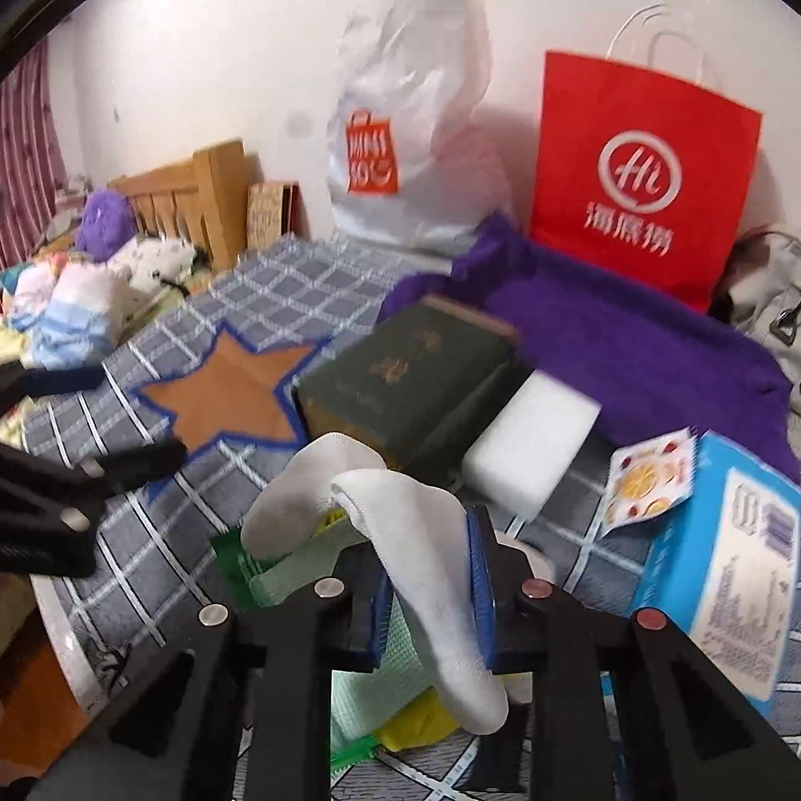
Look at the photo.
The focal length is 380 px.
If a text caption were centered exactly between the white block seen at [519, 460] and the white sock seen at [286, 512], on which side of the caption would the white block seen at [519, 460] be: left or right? right
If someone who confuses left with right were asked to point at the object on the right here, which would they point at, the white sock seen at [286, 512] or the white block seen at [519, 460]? the white sock
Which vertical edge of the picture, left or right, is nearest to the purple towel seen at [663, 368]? right
